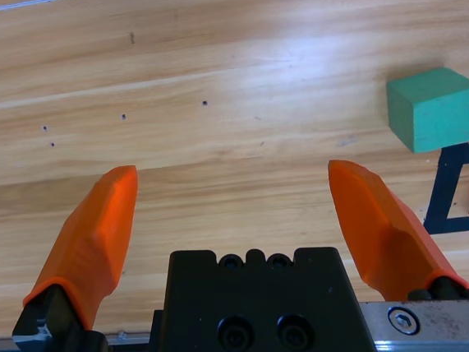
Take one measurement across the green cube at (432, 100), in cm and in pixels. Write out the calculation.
True size ≈ 5.5 cm
Edges: (425, 72), (444, 146)
Apparent size = √((444 - 425)² + (146 - 72)²) = 76 px
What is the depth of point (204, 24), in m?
0.223
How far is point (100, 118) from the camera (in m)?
0.264
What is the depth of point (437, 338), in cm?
6.3
